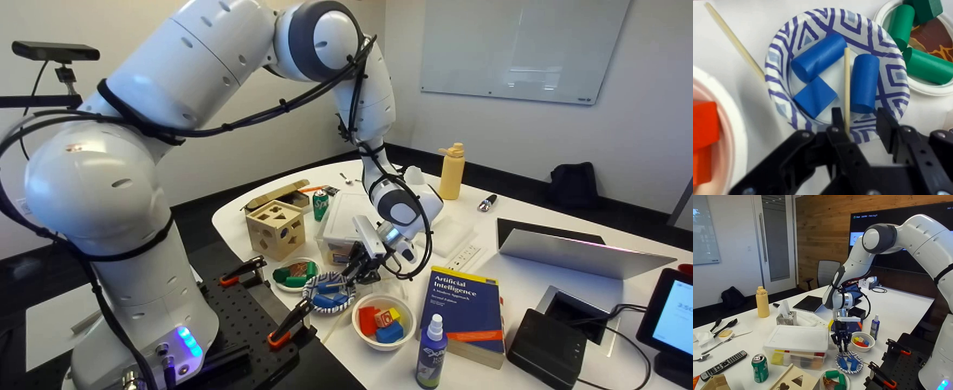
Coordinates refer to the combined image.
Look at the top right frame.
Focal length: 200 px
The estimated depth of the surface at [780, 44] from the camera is 0.188m.
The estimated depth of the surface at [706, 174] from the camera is 0.135m.
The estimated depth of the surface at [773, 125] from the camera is 0.203m.
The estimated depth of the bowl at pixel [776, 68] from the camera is 0.180m.
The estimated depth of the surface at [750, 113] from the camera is 0.200m.
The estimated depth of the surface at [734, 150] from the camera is 0.131m.
